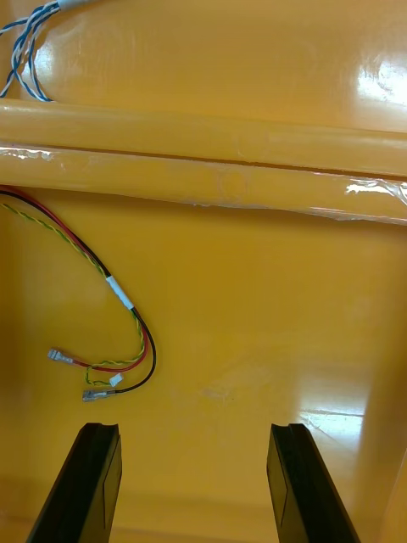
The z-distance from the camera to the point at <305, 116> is 0.178 m.
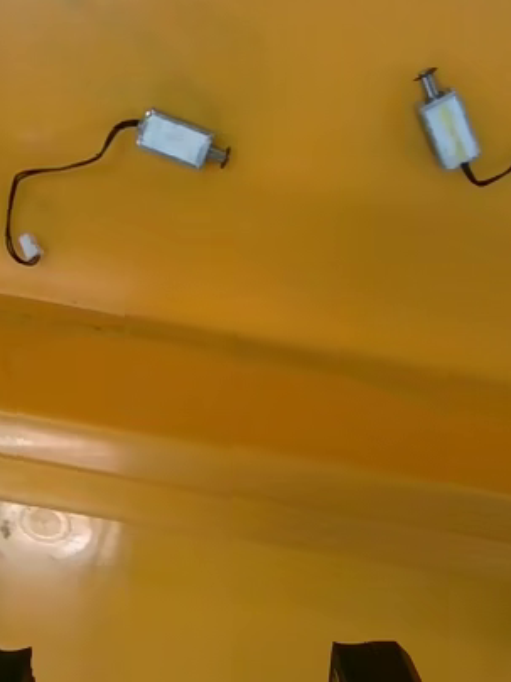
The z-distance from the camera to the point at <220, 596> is 0.278 m.
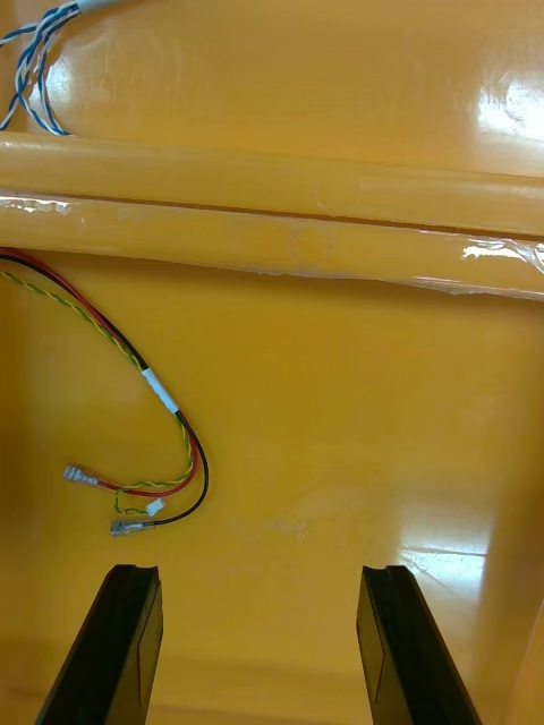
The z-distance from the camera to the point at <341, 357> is 0.203 m.
